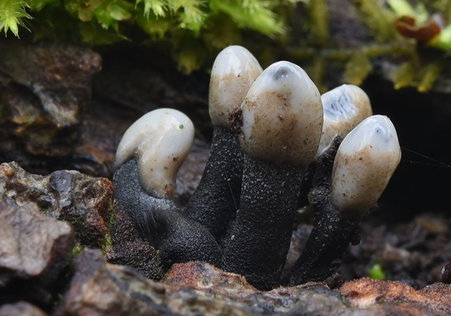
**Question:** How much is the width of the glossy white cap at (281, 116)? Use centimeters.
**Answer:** 1.0 centimeters

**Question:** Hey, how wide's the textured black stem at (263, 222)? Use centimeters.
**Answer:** 0.6 centimeters

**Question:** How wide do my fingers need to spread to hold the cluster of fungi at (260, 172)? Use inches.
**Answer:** 1.3 inches

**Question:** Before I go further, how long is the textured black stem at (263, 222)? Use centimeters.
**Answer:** 1.3 centimeters

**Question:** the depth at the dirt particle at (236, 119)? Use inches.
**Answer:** 2.7 inches

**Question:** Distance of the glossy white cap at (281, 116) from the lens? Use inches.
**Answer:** 2.6 inches

